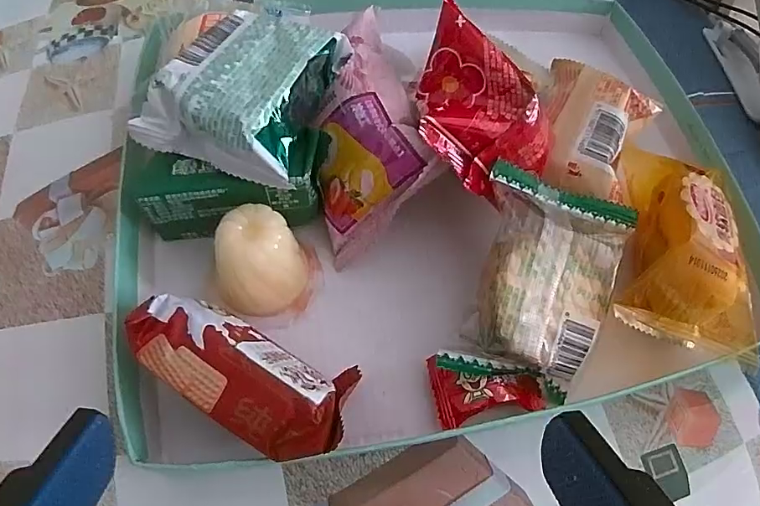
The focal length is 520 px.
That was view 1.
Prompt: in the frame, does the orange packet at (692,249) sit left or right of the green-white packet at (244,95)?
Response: right

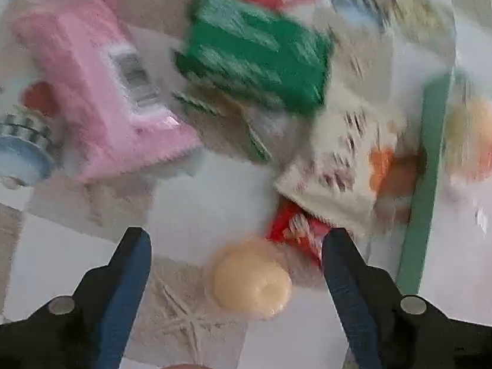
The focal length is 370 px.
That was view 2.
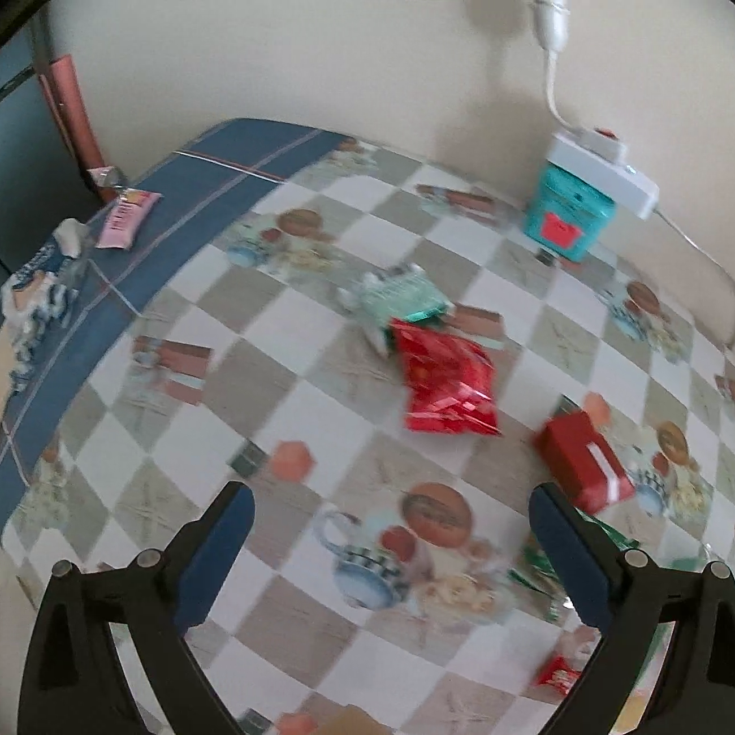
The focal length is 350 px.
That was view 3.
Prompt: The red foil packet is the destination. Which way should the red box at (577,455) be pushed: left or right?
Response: left

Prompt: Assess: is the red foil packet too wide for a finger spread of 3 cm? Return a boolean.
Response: true

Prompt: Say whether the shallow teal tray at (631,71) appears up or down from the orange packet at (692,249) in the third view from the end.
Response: up

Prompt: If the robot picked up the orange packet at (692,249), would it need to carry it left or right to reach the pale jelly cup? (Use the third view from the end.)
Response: left

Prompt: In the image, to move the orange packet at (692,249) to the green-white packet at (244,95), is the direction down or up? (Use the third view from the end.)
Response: up

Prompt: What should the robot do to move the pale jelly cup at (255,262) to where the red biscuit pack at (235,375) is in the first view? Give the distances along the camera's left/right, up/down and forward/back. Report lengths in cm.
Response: 0.3 left, then 3.4 down, then 2.8 back

